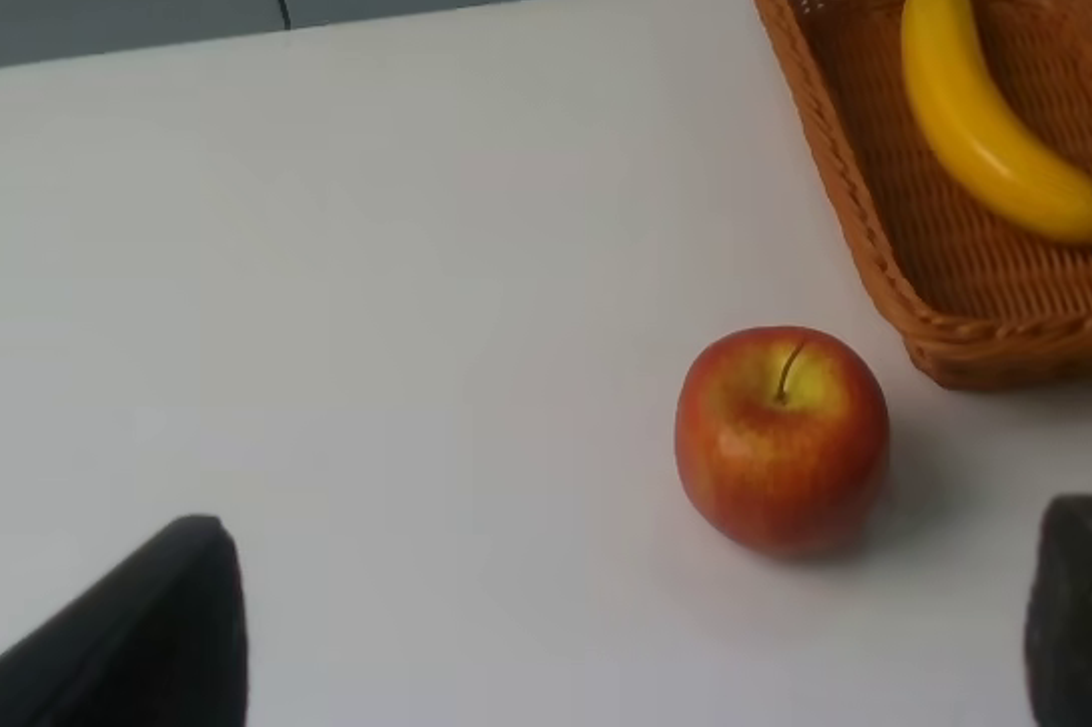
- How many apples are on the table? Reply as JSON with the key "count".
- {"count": 1}
- So how far away from us is the red apple at [782, 435] in this picture in mm? A rough figure will do. Answer in a sentence.
- The red apple at [782, 435] has a depth from the camera of 418 millimetres.
- To pick up the red apple at [782, 435], how wide is it across in mm? A rough figure will do. Answer in a sentence.
- The breadth of the red apple at [782, 435] is about 74 millimetres.
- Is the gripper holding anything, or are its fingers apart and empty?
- The gripper's fingers are apart and empty.
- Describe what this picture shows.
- A red apple sits on a white table beside a brown woven basket with a yellow banana in it, with two dark gripper fingers at the lower edges.
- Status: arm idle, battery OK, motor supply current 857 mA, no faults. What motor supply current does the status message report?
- 857 mA
- Give the depth of the yellow banana at [996, 117] relative to the camera. In mm, please. A rough figure will do. Answer in a sentence.
- From where the picture was taken, the yellow banana at [996, 117] is about 549 millimetres away.
